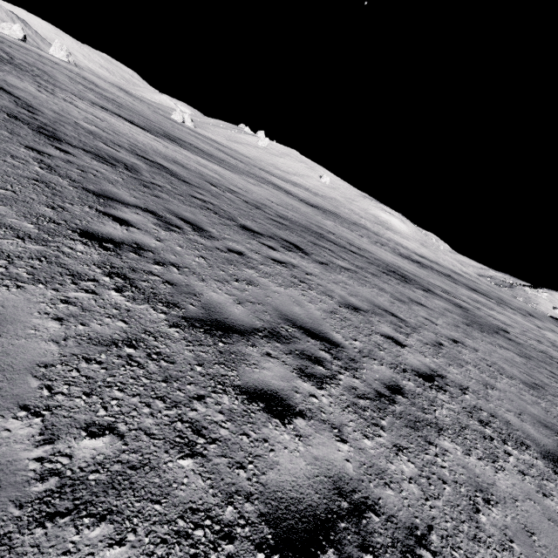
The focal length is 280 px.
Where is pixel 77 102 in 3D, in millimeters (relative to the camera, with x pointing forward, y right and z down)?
(17656, -12773, -11173)

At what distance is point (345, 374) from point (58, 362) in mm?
3193

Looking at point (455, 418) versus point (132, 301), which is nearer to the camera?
point (132, 301)

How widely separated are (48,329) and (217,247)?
157 inches

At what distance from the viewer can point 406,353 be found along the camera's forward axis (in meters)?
5.63

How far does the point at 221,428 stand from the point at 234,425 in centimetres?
13

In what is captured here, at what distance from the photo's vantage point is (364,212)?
77.4m

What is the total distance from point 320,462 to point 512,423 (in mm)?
4755

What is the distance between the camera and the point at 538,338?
19.5 meters

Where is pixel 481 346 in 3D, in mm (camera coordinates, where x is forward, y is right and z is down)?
(9352, 6794, 2265)

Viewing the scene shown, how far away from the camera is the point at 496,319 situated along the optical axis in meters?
18.2

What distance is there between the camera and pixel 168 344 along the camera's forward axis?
2.74 metres

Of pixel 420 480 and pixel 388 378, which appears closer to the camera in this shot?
pixel 420 480

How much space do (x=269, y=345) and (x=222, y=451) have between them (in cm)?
163

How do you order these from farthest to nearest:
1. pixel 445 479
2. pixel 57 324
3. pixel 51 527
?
pixel 445 479, pixel 57 324, pixel 51 527

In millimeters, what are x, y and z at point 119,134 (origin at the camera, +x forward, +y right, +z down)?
(14000, -7984, -7241)

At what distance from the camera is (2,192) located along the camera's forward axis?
3822mm

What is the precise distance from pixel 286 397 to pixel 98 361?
1745mm

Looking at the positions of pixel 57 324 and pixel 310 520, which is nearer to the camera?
pixel 310 520

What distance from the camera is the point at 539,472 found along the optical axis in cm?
390

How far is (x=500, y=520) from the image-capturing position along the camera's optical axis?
2.76 meters

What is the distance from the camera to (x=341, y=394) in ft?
11.1

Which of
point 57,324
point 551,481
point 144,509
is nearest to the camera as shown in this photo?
point 144,509
